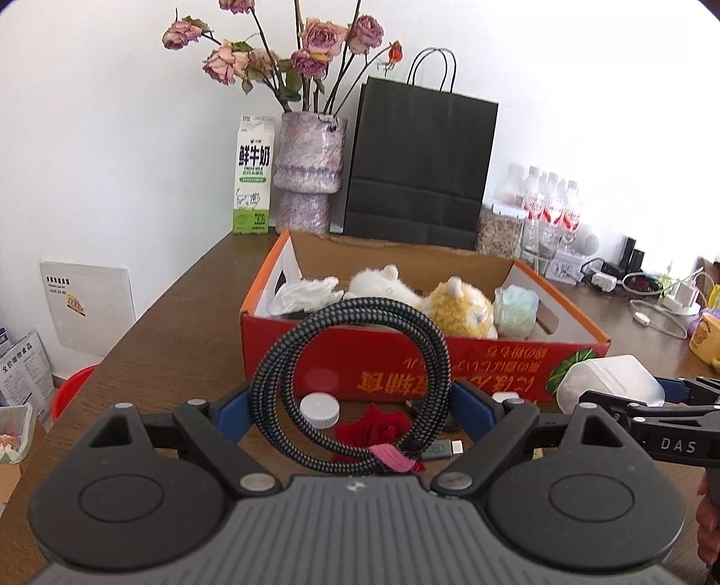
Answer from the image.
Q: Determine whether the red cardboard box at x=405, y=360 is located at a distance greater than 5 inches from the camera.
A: Yes.
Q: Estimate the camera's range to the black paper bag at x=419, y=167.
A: Maybe 23.0 inches.
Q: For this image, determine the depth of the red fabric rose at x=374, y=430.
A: Depth: 7.7 inches.
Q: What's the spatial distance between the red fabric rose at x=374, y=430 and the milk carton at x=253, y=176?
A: roughly 21.7 inches
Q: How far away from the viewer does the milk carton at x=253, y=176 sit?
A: I'd say 23.4 inches.
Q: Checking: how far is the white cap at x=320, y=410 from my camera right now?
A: Roughly 9.3 inches from the viewpoint.
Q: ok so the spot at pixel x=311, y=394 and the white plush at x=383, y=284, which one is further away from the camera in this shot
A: My answer is the white plush at x=383, y=284.
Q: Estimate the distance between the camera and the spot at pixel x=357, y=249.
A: It's about 17.4 inches away.
